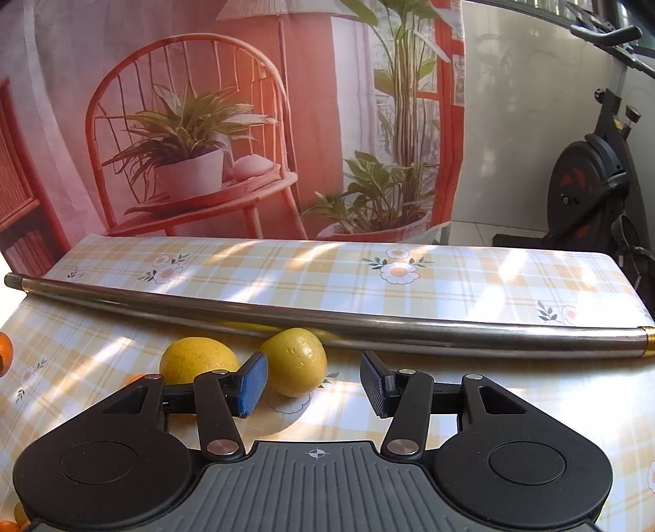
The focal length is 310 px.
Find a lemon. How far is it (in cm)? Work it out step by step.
Location: (294, 362)
Endpoints: (287, 329), (303, 395)
Span in the image = sqrt((303 - 287)**2 + (395 - 329)**2) = 68 px
True span ~ 4.5 cm
Distance from the camera = focal length * true span / span in the image = 310 * 4.5 / 68 = 20.5 cm
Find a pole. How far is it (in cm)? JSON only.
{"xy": [327, 323], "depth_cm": 22.6}
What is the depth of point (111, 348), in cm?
26.0
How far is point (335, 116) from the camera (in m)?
0.59
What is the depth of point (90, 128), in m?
0.41
